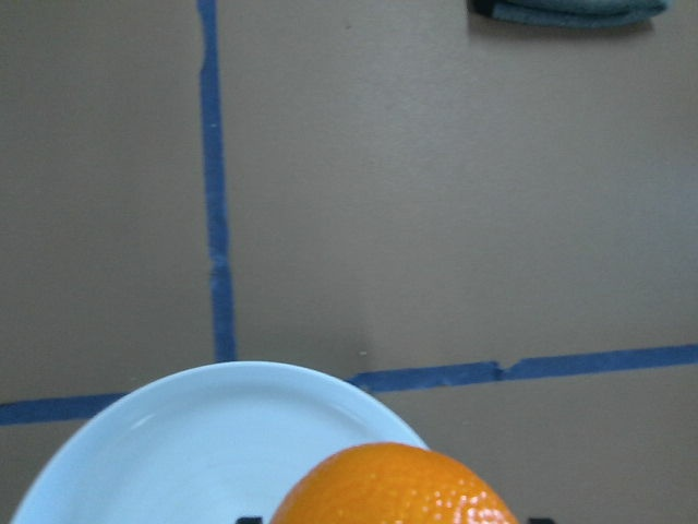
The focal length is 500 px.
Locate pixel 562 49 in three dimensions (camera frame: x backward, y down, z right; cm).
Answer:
(-28.2, -11.8, 11.9)

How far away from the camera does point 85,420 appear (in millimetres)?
220

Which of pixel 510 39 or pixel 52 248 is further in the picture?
pixel 510 39

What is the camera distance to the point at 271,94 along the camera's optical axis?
260 millimetres

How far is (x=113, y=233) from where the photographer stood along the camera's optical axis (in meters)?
0.24

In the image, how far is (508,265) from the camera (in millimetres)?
252

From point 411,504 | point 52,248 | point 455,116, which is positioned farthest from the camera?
point 455,116

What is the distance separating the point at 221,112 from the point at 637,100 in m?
0.23

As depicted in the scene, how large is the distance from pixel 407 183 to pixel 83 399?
18.1 cm

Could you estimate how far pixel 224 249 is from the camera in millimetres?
241

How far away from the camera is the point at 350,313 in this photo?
0.24m

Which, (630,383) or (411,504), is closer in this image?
(411,504)

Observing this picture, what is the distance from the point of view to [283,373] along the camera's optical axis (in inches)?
8.56

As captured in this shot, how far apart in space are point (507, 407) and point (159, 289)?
0.17 metres

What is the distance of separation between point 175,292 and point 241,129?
0.09 m

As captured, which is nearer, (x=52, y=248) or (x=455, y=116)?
(x=52, y=248)

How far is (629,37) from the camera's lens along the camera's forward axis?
28.9 cm

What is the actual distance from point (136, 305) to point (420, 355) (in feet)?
0.44

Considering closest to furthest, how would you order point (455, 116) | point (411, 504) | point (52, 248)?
point (411, 504) → point (52, 248) → point (455, 116)

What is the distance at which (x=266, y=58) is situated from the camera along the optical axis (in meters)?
0.26

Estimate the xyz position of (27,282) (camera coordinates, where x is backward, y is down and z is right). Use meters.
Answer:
(-0.229, 0.010, -0.147)

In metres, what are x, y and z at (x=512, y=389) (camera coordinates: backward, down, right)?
(-0.241, 0.061, 0.077)

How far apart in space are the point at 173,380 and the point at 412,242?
12.6 centimetres
